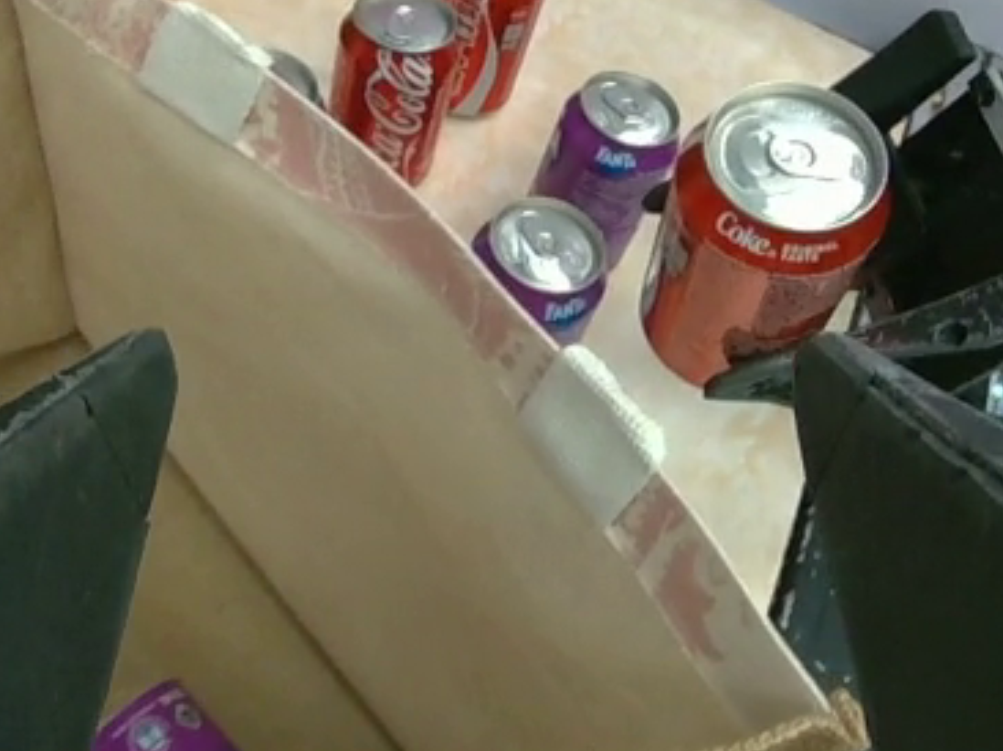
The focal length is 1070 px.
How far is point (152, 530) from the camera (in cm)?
47.1
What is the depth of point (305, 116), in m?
0.307
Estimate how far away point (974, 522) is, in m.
0.095
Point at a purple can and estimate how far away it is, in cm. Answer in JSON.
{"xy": [538, 248], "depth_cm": 47.9}
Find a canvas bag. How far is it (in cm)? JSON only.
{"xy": [437, 585], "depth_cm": 36.1}
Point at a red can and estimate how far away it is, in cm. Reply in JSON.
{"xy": [398, 56], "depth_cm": 54.0}
